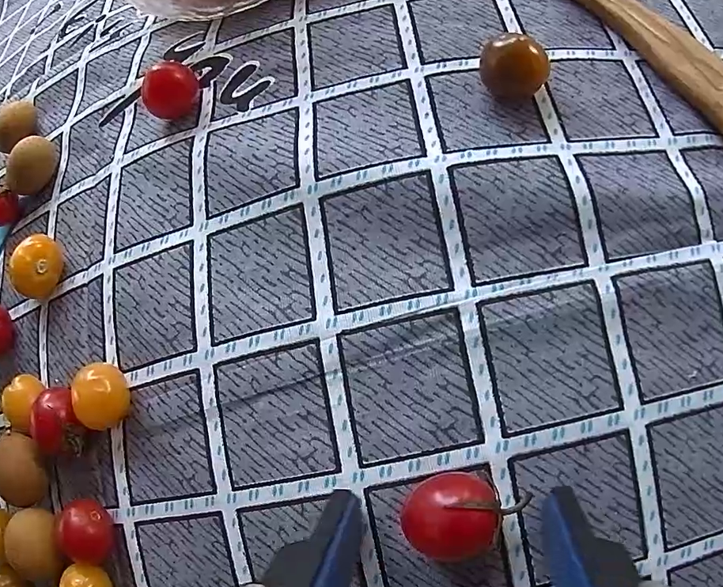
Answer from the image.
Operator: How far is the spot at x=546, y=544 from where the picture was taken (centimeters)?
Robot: 10cm
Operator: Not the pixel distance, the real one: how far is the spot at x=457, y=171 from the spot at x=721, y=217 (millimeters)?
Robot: 88mm
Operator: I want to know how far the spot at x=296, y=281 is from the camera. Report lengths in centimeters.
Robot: 14cm
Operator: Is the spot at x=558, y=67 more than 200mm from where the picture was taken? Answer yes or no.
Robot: no
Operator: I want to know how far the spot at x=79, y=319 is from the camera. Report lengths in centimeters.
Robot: 16cm
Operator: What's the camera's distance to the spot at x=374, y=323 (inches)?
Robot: 5in
